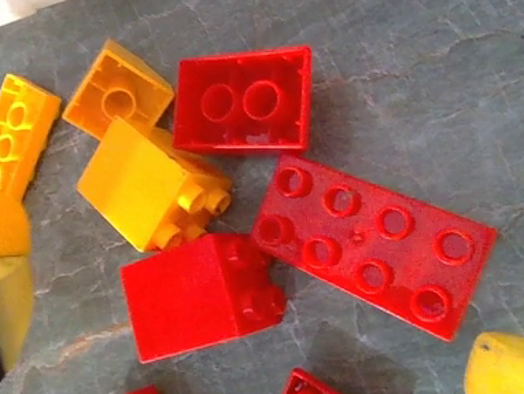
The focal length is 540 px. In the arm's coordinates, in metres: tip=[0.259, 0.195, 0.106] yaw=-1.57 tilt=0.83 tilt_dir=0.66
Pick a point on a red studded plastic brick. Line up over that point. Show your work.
Red studded plastic brick: at (393, 250)
Where the gripper would land: (359, 311)
Offset right in the image ≈ 0.016 m
Offset up in the image ≈ 0.018 m
Image right, in the arm's axes = (cos(yaw), sin(yaw)) = (cos(-1.57), sin(-1.57)) = (0.001, -1.000)
Image up, in the arm's axes = (-sin(yaw), cos(yaw)) = (1.000, 0.001)
Move = offset right × image right + offset up × image up = 0.016 × (0.001, -1.000) + 0.018 × (1.000, 0.001) = (0.018, -0.016) m
Goal = tip + move = (0.259, 0.195) + (0.018, -0.016) = (0.277, 0.179) m
Length of the move = √(0.018² + (-0.016)²) = 0.024 m
Lined up to begin with (within 0.02 m)? 0.024 ≥ 0.02, so no
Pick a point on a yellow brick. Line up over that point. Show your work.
Yellow brick: at (155, 192)
Where the gripper would land: (359, 311)
Offset right in the image ≈ -0.055 m
Offset up in the image ≈ 0.037 m
Image right, in the arm's axes = (cos(yaw), sin(yaw)) = (cos(-1.57), sin(-1.57)) = (0.001, -1.000)
Image up, in the arm's axes = (-sin(yaw), cos(yaw)) = (1.000, 0.001)
Move = offset right × image right + offset up × image up = -0.055 × (0.001, -1.000) + 0.037 × (1.000, 0.001) = (0.037, 0.055) m
Goal = tip + move = (0.259, 0.195) + (0.037, 0.055) = (0.296, 0.250) m
Length of the move = √(0.037² + 0.055²) = 0.066 m
Lined up to begin with (within 0.02 m)? 0.066 ≥ 0.02, so no
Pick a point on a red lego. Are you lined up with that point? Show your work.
Red lego: at (205, 293)
Where the gripper would land: (359, 311)
Offset right in the image ≈ -0.037 m
Offset up in the image ≈ 0.006 m
Image right, in the arm's axes = (cos(yaw), sin(yaw)) = (cos(-1.57), sin(-1.57)) = (0.001, -1.000)
Image up, in the arm's axes = (-sin(yaw), cos(yaw)) = (1.000, 0.001)
Move = offset right × image right + offset up × image up = -0.037 × (0.001, -1.000) + 0.006 × (1.000, 0.001) = (0.006, 0.037) m
Goal = tip + move = (0.259, 0.195) + (0.006, 0.037) = (0.265, 0.232) m
Length of the move = √(0.006² + 0.037²) = 0.037 m
Lined up (within 0.02 m)? 0.037 ≥ 0.02, so no
